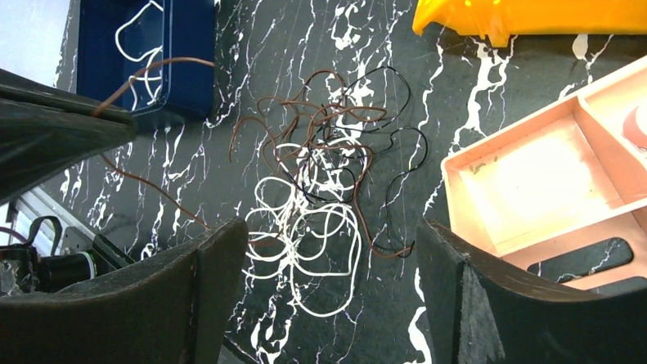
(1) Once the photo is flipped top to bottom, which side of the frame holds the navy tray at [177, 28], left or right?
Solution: Left.
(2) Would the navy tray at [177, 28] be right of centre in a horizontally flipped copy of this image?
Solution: Yes.
